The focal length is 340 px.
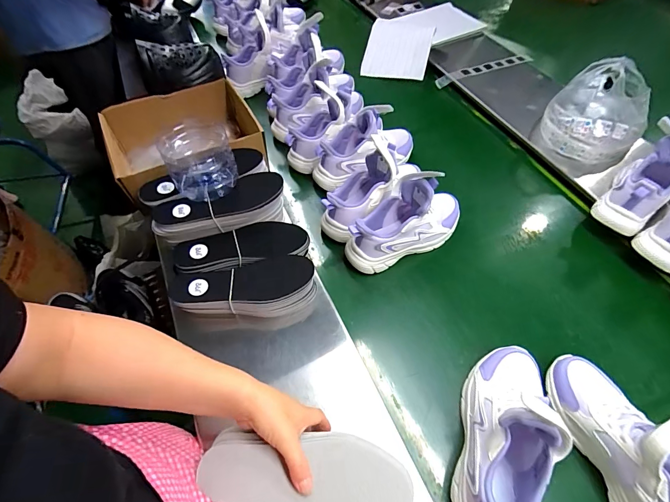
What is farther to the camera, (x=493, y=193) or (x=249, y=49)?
(x=249, y=49)

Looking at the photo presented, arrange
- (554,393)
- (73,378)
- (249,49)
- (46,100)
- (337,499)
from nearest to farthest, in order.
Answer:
1. (73,378)
2. (337,499)
3. (554,393)
4. (249,49)
5. (46,100)

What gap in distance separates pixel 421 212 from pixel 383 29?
0.806m

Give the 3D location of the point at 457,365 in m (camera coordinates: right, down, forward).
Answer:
(0.185, 0.174, 0.522)

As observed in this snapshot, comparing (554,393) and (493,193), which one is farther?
(493,193)

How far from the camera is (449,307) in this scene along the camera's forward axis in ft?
1.895

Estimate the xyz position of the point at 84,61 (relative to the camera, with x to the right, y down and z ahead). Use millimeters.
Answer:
(-698, -530, 961)

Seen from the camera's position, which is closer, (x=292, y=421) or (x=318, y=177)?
(x=292, y=421)

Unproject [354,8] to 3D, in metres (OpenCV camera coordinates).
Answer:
(0.069, -0.867, 1.229)

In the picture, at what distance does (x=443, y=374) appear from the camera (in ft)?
1.708

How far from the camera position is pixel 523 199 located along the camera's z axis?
2.285 ft

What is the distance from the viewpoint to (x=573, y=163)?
0.752 meters

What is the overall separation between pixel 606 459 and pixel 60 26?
4.655 ft

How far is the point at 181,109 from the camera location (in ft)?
2.509

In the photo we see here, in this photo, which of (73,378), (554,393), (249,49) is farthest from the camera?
(249,49)

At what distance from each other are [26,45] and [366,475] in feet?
4.161

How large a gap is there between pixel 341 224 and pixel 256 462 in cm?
38.6

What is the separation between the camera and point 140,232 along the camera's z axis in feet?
4.369

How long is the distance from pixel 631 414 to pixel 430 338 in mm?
254

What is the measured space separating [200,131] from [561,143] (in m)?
0.795

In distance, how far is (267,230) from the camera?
0.576 meters

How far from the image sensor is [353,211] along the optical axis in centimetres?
60.2

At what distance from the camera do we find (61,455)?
0.181 metres
